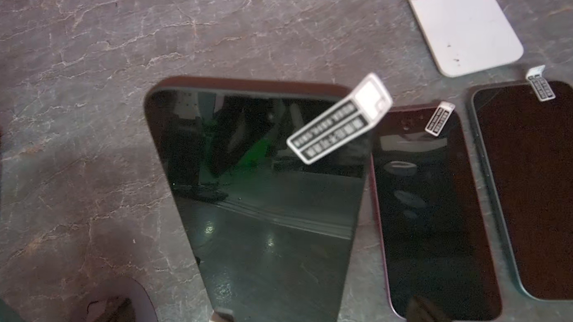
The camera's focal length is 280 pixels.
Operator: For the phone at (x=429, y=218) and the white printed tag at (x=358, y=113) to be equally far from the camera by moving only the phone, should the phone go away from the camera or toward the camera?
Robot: toward the camera
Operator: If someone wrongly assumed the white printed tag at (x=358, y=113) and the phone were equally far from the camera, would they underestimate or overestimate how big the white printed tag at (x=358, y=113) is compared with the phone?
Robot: overestimate
